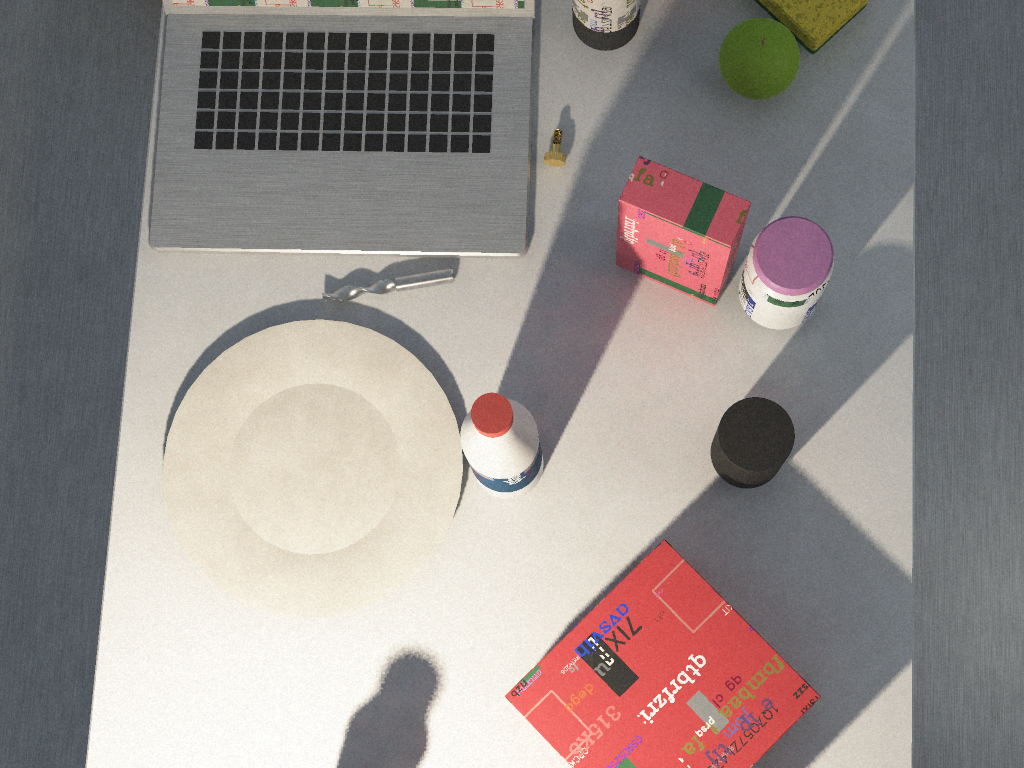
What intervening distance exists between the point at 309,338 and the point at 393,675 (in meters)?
0.296

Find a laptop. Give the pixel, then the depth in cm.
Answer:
(345, 128), 148.1 cm

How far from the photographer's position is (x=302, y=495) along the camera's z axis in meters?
1.425

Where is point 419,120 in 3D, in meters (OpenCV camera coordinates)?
(-0.082, -0.233, 1.480)

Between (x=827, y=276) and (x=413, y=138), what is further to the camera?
(x=413, y=138)

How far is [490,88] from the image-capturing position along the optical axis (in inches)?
58.36

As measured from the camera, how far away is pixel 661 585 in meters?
1.319

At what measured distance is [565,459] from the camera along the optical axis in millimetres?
1424

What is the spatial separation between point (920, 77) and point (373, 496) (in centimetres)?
136.1

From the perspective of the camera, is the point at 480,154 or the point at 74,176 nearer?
the point at 480,154

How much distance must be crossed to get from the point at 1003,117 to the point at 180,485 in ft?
4.885

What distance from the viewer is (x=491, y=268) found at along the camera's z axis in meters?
1.462

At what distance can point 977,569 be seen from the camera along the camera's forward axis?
2.296 m

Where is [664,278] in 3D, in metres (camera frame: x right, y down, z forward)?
(0.130, -0.090, 1.429)

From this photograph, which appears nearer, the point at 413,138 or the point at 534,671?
the point at 534,671

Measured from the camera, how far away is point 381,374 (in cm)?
143.6

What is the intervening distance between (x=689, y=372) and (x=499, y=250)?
0.195 m

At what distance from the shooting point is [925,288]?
93.71 inches
